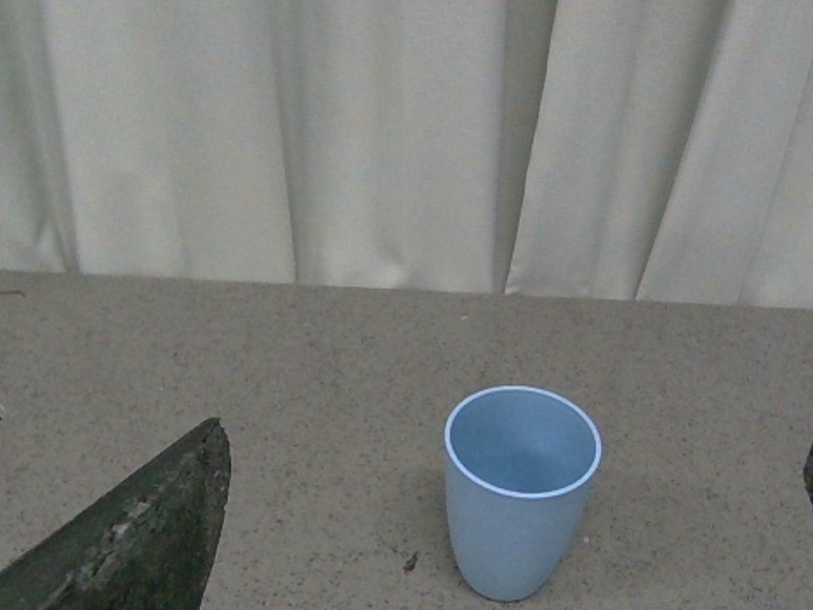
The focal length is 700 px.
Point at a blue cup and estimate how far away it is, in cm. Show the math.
Location: (522, 445)
Edge pixels: (522, 386), (522, 596)
Apparent size = 596 - 386 = 210 px
Physical size ~ 11.5 cm
Depth = focal length * physical size / apparent size = 700 * 11.5 / 210 = 38.3 cm
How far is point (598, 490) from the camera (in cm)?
46.2
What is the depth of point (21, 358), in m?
0.550
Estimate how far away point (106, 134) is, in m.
0.586
